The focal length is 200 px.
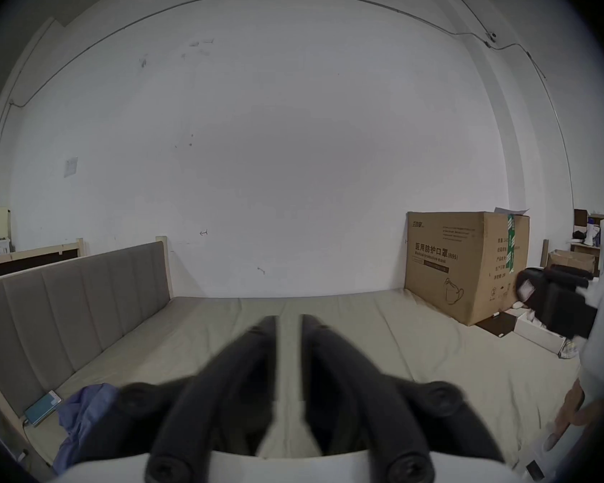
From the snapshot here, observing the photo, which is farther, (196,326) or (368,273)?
(368,273)

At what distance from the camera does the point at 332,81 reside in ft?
3.494

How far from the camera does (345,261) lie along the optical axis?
1.204m

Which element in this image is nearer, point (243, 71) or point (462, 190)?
point (243, 71)

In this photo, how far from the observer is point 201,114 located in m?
1.000

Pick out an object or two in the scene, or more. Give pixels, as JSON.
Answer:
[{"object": "phone", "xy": [42, 405]}]

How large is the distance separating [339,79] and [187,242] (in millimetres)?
1437

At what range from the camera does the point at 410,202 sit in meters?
1.215

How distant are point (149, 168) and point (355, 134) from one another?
4.329 ft

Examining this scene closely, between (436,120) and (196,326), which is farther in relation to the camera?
(436,120)

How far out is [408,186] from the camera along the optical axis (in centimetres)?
120.2

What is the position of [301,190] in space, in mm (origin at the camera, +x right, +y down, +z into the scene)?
(0, -285, 1128)

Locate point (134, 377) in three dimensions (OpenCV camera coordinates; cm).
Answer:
(-49.4, 42.3, 38.2)

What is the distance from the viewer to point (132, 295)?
0.687 metres

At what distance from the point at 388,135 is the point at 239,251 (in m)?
1.194

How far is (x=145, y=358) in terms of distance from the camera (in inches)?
19.19

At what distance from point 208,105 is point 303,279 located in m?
1.240

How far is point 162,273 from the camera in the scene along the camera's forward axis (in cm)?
97.8
